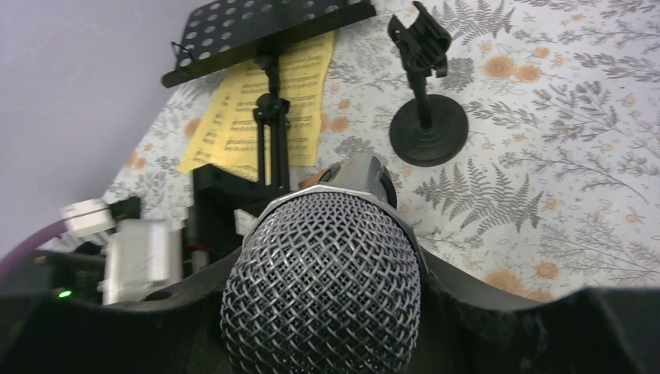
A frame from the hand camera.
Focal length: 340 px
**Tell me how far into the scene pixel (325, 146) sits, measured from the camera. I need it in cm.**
Approx. 55.0 cm

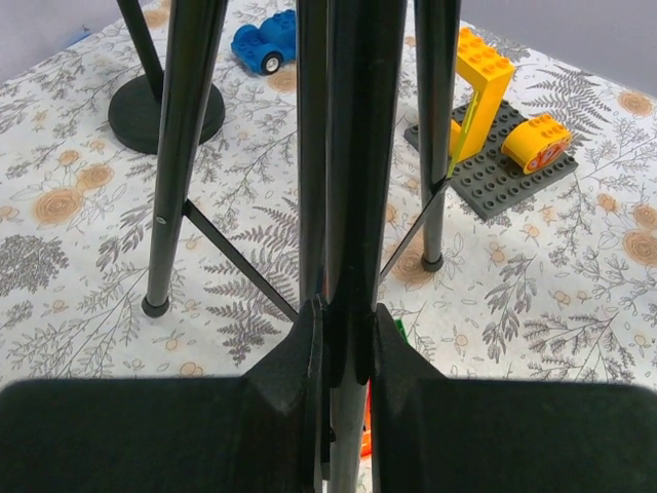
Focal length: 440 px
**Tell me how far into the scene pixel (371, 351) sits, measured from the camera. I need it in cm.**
Approx. 11.8 cm

